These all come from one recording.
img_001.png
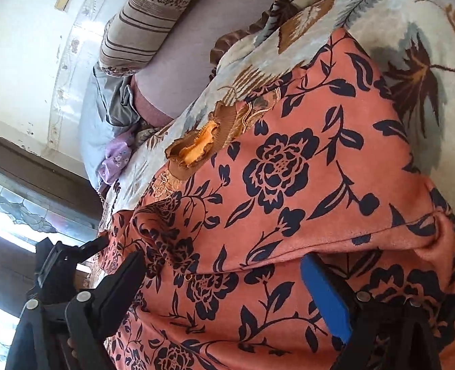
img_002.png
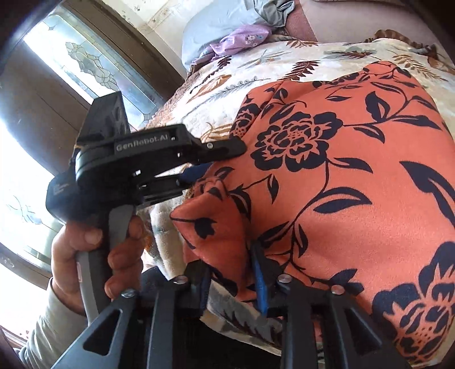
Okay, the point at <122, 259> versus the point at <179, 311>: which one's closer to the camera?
the point at <179, 311>

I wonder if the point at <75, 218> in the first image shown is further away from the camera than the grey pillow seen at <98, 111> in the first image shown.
yes

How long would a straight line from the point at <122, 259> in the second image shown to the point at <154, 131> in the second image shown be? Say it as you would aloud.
ten centimetres

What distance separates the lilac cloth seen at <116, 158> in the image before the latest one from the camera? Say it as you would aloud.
sixty-two centimetres

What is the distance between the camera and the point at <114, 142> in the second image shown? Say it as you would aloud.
nine centimetres

